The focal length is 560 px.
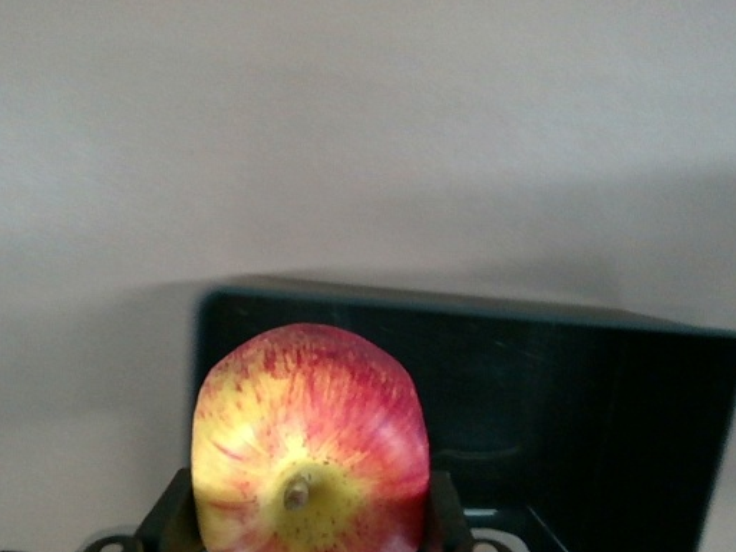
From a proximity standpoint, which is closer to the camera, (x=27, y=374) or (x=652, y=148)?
(x=27, y=374)

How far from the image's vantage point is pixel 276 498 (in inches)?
5.30

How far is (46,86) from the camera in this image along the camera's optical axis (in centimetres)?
33.9

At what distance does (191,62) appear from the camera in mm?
351

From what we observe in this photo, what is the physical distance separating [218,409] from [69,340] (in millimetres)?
279

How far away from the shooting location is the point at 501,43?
14.99 inches

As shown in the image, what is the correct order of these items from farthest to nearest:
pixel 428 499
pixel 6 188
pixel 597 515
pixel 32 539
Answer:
pixel 597 515, pixel 32 539, pixel 6 188, pixel 428 499

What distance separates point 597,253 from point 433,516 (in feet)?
1.082

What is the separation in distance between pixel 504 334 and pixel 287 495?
0.303 meters

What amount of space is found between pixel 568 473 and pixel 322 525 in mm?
360

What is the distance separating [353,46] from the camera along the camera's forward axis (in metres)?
0.365

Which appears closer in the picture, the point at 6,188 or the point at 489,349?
the point at 6,188

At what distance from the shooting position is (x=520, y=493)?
0.433 meters

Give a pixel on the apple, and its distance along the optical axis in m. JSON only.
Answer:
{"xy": [309, 460], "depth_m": 0.135}

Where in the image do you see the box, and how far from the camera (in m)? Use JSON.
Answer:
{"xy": [574, 384], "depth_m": 0.426}

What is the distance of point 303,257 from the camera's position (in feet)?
1.248

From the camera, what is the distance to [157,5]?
0.343 m

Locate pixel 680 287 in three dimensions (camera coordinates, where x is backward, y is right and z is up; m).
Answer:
(-0.430, 0.238, -0.009)

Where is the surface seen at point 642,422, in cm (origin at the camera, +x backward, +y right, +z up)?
(-40.2, 19.8, -10.6)
